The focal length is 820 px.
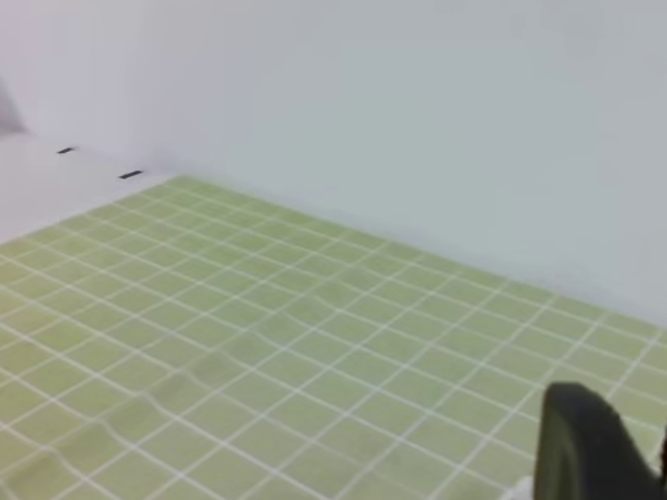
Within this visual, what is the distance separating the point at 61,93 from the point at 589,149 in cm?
75.9

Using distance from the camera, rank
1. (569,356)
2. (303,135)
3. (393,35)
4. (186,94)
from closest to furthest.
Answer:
(569,356), (393,35), (303,135), (186,94)

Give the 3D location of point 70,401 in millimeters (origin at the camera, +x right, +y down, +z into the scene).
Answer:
(-194, 112, 602)

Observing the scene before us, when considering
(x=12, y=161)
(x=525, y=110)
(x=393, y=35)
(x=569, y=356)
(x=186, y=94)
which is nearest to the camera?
(x=569, y=356)

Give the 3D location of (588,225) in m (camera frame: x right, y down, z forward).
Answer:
(0.223, -0.022, 0.721)

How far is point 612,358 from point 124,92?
70.0 cm

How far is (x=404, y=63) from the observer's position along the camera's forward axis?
0.783 metres

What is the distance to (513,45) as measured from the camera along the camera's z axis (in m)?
0.708

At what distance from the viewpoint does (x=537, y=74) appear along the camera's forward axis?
0.703 m

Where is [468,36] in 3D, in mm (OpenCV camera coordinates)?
(119, -188, 731)

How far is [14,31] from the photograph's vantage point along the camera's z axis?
116.6 cm

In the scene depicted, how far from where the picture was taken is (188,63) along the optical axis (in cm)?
96.7

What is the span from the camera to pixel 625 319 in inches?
28.01

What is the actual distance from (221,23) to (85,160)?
323mm

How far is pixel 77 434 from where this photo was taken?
0.567 metres

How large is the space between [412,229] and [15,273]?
0.395 m

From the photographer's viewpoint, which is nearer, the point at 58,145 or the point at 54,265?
the point at 54,265

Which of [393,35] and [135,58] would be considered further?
[135,58]

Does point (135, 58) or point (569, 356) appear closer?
point (569, 356)

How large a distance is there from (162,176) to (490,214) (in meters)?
0.449

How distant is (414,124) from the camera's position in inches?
31.46

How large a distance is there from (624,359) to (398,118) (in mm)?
314

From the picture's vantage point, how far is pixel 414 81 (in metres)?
0.782
